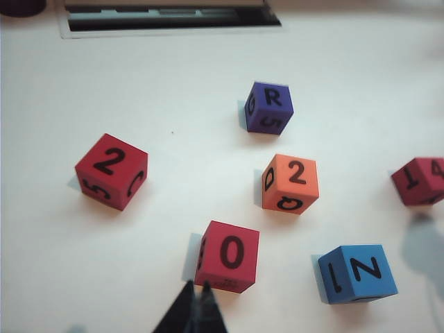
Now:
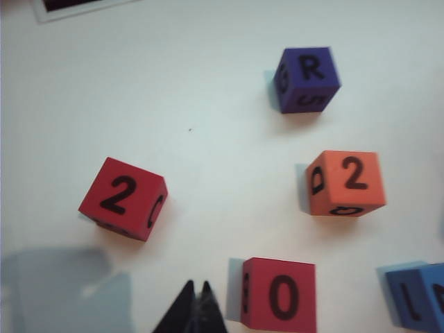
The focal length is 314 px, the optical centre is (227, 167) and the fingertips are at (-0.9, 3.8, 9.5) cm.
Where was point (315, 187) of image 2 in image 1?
[267, 184]
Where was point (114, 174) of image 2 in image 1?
[108, 146]
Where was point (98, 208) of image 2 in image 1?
[92, 168]
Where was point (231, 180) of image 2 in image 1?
[200, 174]
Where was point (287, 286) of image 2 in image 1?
[235, 244]
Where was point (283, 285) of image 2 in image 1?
[232, 243]
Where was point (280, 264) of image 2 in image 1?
[232, 228]
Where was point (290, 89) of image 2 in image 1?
[255, 110]
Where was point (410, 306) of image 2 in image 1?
[334, 281]
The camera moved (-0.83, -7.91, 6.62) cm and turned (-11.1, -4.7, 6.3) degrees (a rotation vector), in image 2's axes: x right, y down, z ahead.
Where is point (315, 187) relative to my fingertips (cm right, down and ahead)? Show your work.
In image 1: (267, 184)
Lens distortion: small
Corrected for the turn = (267, 184) rotated by (11.1, 4.7, -6.3) degrees = (292, 117)
Disparity in y = 117 − 187 = -70 px
Pixels from centre = 117 − 167 = -50 px
Depth = (focal length × move down − pixels from centre × move ahead) ÷ disparity = (314 × (-7.91) − (-50) × 6.62) ÷ (-70) = (-2483.74 − (-331)) ÷ (-70) = -2152.74 ÷ (-70) = 30.8 cm
Right of the camera = (x − centre x) × depth ÷ focal length = (315 − 227) × 30.8 ÷ 314 = 8.6 cm
Down from the camera = (y − centre y) × depth ÷ focal length = (187 − 167) × 30.8 ÷ 314 = 2.0 cm
Offset = (right, down, depth) − fingertips = (8.6, 2.0, 30.8) − (-0.9, 3.8, 9.5) = (9.5, -1.8, 21.3) cm
Would the fingertips close on that exact spot? no
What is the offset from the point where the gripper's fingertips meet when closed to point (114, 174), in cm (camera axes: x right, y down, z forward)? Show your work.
In image 1: (108, 146)
Lens distortion: small
Corrected for the turn = (108, 146) rotated by (11.1, 4.7, -6.3) degrees = (129, 97)
Disparity in y = 97 − 174 = -77 px
Pixels from centre = 97 − 167 = -70 px
Depth = (focal length × move down − pixels from centre × move ahead) ÷ disparity = (314 × (-7.91) − (-70) × 6.62) ÷ (-77) = (-2483.74 − (-463.4)) ÷ (-77) = -2020.34 ÷ (-77) = 26.2 cm
Right of the camera = (x − centre x) × depth ÷ focal length = (114 − 227) × 26.2 ÷ 314 = -9.4 cm
Down from the camera = (y − centre y) × depth ÷ focal length = (174 − 167) × 26.2 ÷ 314 = 0.6 cm
Offset = (right, down, depth) − fingertips = (-9.4, 0.6, 26.2) − (-0.9, 3.8, 9.5) = (-8.5, -3.2, 16.7) cm
Would the fingertips close on that exact spot? no
